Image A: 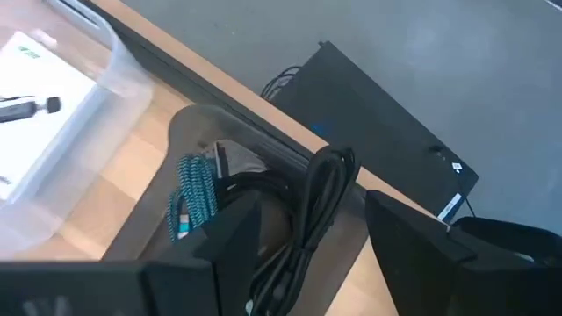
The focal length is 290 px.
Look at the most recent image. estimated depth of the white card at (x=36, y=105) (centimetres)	22.5
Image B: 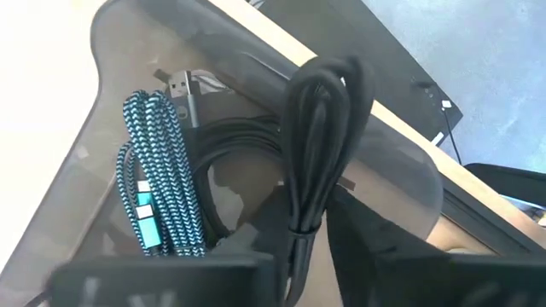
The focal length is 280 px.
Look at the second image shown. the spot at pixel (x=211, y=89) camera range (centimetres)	16.2
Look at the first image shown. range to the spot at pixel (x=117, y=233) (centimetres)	24.1
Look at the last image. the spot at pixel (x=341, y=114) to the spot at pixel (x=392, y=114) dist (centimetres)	10.0
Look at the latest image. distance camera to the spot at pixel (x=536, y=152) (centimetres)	122.9
